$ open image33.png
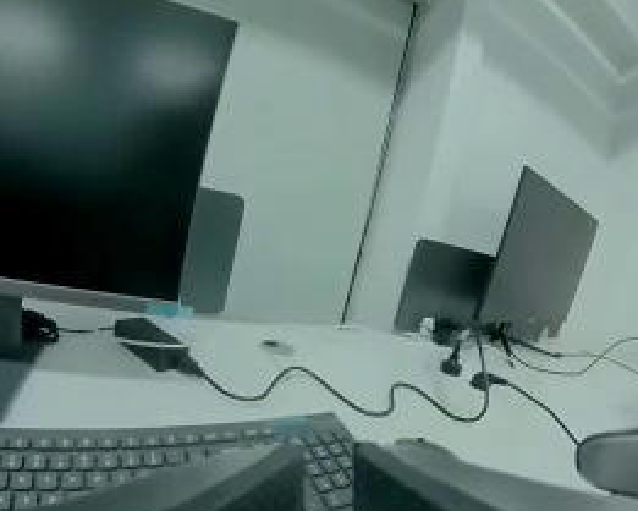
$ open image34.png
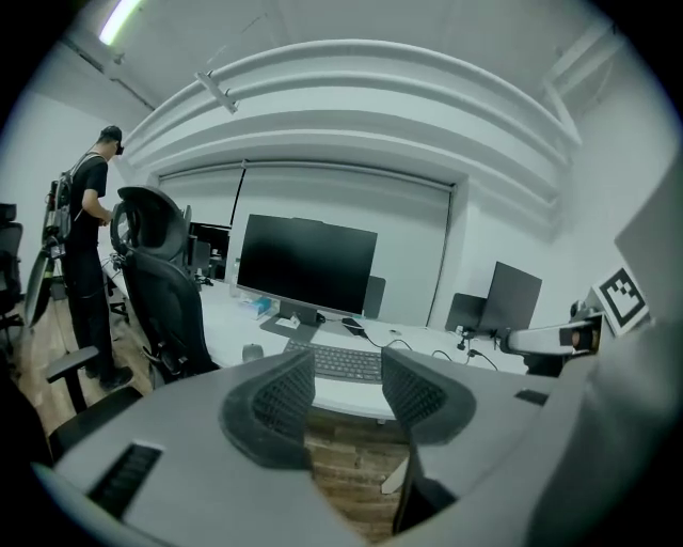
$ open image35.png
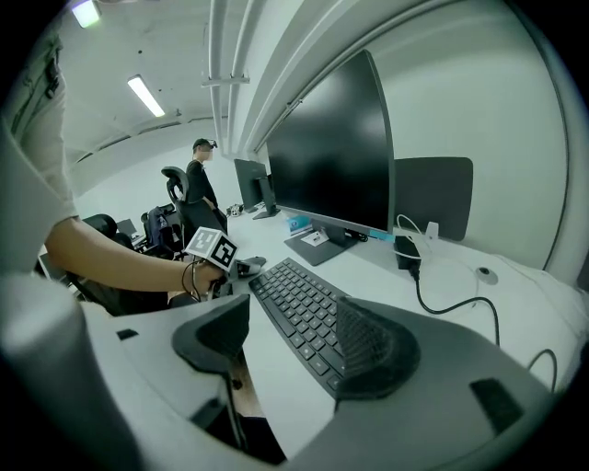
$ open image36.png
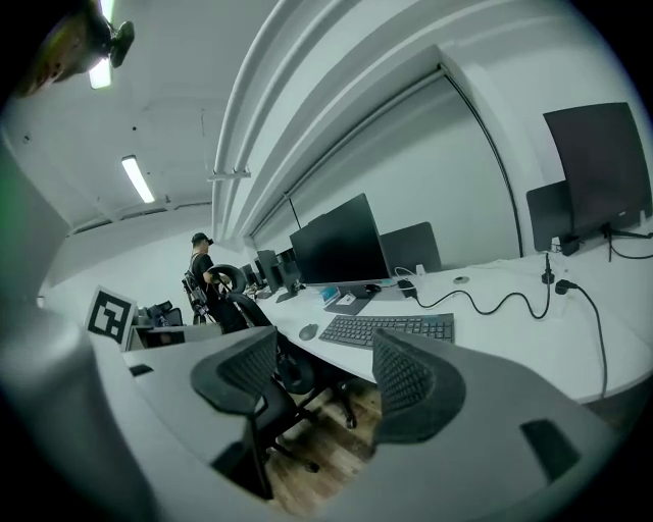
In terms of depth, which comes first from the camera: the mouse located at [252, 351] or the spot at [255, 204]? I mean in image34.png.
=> The mouse located at [252, 351]
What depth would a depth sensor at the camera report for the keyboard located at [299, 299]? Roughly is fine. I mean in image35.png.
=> Approximately 25 cm
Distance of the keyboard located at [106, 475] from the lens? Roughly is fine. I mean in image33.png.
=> Approximately 24 cm
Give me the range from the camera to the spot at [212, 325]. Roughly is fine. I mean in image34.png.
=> Approximately 48 cm
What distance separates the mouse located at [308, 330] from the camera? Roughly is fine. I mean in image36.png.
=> Approximately 57 cm
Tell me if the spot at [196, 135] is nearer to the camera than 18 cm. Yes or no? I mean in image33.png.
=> No
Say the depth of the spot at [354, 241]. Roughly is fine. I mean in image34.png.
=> Approximately 58 cm
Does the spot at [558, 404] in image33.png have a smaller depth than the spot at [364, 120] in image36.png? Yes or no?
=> Yes
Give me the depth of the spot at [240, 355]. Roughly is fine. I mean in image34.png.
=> Approximately 39 cm
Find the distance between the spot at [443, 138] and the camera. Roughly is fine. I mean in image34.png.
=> Approximately 80 cm
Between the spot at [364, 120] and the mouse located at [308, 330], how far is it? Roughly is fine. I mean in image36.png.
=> Approximately 127 cm
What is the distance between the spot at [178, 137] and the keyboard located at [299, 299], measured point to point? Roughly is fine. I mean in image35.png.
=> Approximately 448 cm
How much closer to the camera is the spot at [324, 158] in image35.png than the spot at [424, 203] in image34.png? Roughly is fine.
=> 78 cm
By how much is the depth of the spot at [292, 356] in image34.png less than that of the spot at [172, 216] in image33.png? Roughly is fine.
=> 26 cm
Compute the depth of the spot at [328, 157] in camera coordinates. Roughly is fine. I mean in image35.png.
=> Approximately 27 cm
